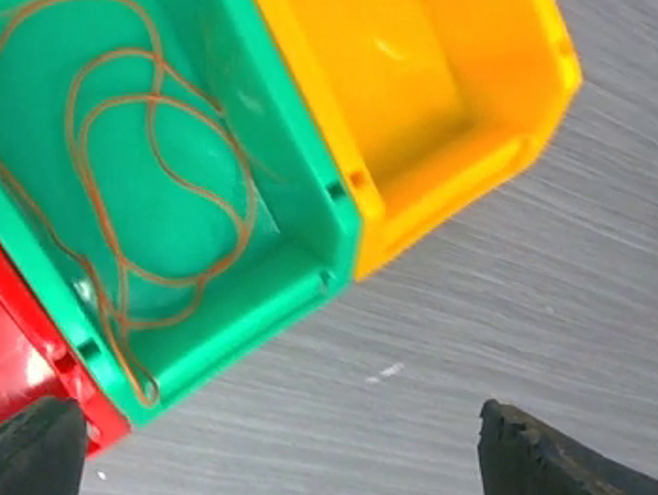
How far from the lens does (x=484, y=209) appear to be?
16.44 inches

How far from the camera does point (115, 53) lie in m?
0.324

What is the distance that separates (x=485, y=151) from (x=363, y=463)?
7.13 inches

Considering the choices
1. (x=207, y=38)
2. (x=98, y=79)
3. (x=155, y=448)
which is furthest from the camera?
(x=155, y=448)

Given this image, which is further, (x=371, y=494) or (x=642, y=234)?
(x=642, y=234)

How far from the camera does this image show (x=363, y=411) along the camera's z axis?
0.403 metres

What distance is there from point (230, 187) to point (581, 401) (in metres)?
0.268

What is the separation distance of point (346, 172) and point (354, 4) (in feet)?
0.384

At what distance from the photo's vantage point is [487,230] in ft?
1.381

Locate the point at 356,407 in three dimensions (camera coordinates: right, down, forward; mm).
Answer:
(15, 88, 401)

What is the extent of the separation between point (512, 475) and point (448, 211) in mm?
247

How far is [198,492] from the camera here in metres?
0.369

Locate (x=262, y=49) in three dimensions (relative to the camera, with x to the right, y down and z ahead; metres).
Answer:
(-0.024, -0.071, 0.275)

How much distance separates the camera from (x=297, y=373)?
384mm

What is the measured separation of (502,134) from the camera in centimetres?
37.3

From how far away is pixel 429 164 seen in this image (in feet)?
1.230

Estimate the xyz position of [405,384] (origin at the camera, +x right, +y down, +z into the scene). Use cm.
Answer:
(4.3, 7.7, 41.2)

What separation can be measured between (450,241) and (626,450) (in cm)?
20.7

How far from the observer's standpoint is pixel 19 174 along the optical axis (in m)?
0.314

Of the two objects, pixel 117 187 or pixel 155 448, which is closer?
pixel 117 187

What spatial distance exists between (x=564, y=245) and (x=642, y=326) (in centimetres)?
8.8

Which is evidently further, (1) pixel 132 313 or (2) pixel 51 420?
(1) pixel 132 313

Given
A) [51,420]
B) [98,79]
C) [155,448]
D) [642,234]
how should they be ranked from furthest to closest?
[642,234] > [155,448] > [98,79] > [51,420]
